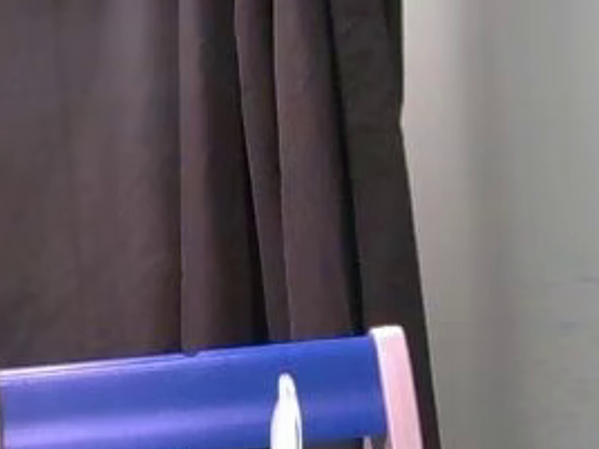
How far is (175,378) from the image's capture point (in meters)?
0.574

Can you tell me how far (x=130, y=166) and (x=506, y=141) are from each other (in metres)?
0.502

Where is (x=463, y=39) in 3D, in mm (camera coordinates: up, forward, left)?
(256, 1295, -228)

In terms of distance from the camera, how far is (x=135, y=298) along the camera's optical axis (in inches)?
46.68

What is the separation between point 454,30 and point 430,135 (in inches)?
6.41

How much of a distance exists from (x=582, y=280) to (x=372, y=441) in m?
0.534

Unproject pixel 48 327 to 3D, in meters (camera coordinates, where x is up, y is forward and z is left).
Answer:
(-0.144, 1.208, 0.353)

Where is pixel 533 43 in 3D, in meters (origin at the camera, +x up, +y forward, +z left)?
(0.220, 1.146, -0.286)

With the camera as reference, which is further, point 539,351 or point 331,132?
point 539,351

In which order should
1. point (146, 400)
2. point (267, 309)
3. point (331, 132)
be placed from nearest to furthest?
point (146, 400), point (331, 132), point (267, 309)

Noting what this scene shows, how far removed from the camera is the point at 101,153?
1.219 m

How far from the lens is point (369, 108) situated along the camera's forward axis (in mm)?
966

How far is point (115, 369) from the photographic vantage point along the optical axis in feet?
1.871

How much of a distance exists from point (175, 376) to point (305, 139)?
43.5 centimetres

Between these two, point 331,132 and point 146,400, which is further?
point 331,132

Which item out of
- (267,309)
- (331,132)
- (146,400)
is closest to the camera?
(146,400)

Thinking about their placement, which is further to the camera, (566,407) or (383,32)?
(566,407)

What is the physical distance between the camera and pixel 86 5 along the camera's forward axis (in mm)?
1237

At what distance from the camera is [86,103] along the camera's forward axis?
1226mm

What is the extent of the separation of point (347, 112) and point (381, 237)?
0.451 feet

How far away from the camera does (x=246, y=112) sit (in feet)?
3.487

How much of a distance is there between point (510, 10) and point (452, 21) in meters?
0.151

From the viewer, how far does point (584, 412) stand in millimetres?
1074
